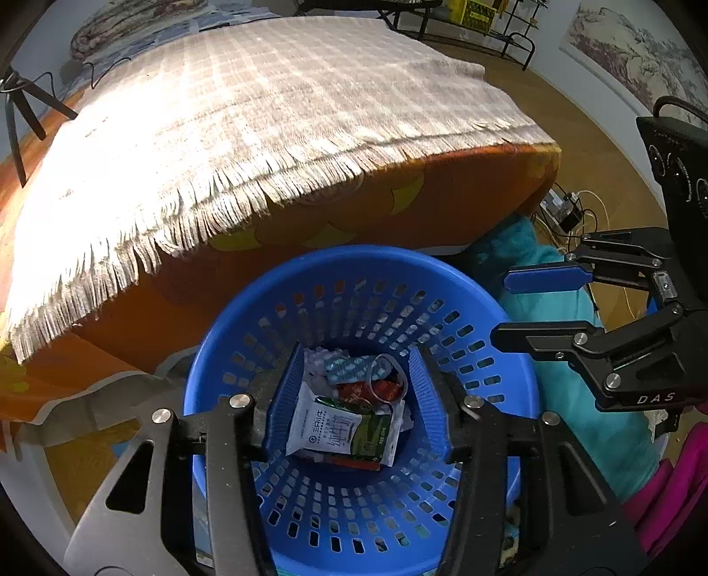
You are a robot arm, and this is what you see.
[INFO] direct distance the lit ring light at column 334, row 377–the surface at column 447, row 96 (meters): No lit ring light in view.
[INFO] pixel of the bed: column 464, row 208
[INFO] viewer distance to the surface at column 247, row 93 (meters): 0.19
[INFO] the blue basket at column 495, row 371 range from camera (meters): 0.20
